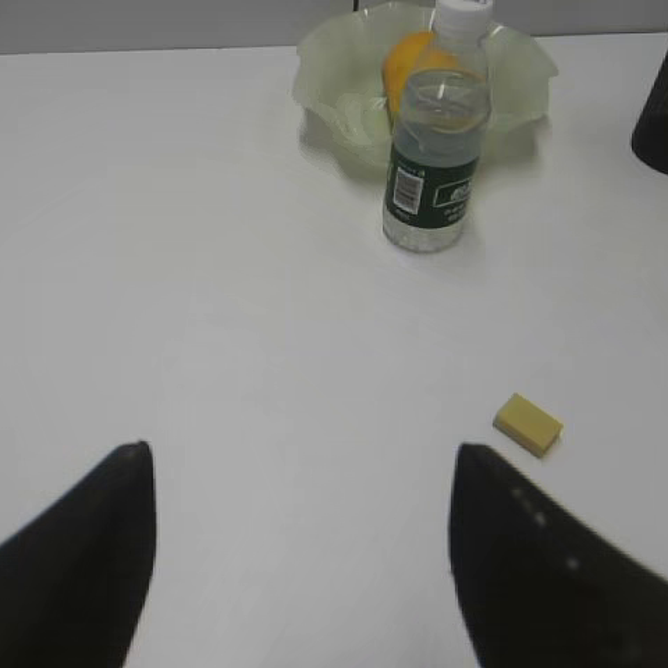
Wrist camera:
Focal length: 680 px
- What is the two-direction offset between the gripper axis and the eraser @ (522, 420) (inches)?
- Right 5.0 in, down 4.7 in.
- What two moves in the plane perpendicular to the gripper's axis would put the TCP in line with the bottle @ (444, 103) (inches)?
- Right 3.5 in, up 1.7 in.
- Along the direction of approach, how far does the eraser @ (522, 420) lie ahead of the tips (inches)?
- 9.3 in.
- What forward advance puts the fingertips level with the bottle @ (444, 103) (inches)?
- 12.8 in.
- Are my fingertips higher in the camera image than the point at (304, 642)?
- Yes.
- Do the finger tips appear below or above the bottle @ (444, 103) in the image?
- Below.
